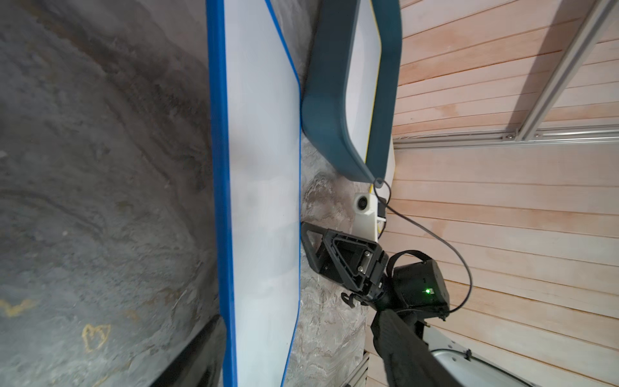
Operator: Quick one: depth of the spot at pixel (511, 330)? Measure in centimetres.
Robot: 59.7
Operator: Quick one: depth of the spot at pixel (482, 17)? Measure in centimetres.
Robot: 42.5
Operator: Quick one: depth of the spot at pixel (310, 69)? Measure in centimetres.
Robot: 27.8
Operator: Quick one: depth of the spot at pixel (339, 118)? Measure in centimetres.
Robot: 24.2
